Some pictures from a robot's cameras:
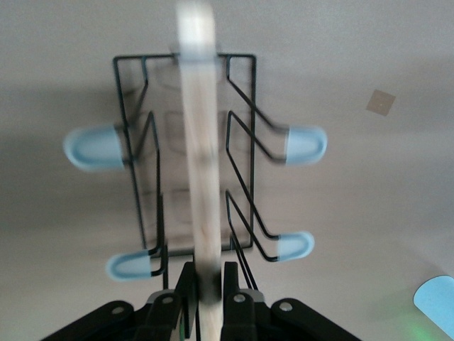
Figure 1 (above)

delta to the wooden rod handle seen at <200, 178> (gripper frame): left: 0.003 meters, up: 0.063 meters, back: 0.034 meters
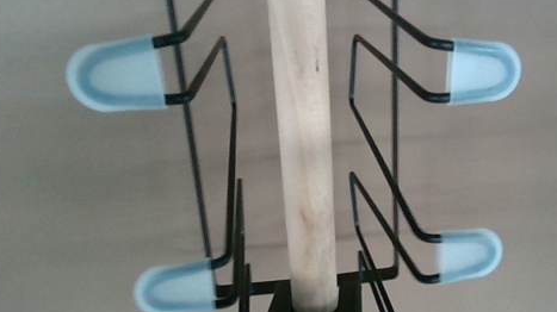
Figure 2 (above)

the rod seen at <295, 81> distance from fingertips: 0.087 meters
